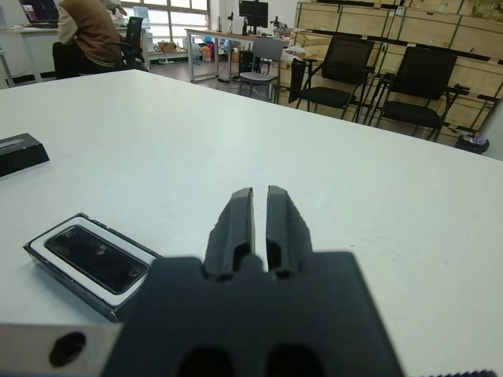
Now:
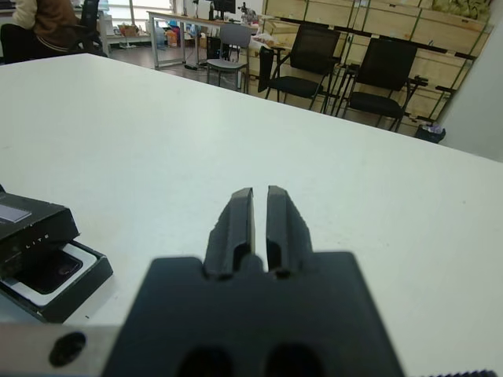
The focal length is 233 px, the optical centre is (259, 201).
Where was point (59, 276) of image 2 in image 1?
[128, 278]
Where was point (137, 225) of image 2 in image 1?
[191, 231]
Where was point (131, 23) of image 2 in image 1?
[170, 40]
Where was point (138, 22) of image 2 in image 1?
[176, 39]
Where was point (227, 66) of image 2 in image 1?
[258, 78]
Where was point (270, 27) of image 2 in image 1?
[302, 40]
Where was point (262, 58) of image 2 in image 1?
[294, 70]
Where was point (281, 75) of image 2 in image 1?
[312, 85]
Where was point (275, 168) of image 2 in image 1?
[318, 179]
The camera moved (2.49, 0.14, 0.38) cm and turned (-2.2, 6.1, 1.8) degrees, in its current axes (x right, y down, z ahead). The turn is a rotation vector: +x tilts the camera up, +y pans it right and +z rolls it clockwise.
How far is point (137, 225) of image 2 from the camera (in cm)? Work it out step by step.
In image 1: (191, 231)
Lens distortion: small
With the camera's turn undone = (191, 231) rotated by (2.2, -6.1, -1.8) degrees = (164, 225)
Parallax in x = 164 - 137 = 27 px
Pixels from centre = 164 - 259 = -95 px
Depth = (focal length × move right - pixels from centre × move ahead) / parallax = (233 × 2.49 - (-95) × 0.38) / 27 = (580.17 - (-36.1)) / 27 = 616.27 / 27 = 22.8 cm
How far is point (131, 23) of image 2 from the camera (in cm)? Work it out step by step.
In image 1: (170, 40)
Lens distortion: small
With the camera's turn undone = (170, 40) rotated by (2.2, -6.1, -1.8) degrees = (131, 21)
Parallax in y = 21 - 23 = -2 px, too small to triangulate
Estimated depth ≈ 406.4 cm
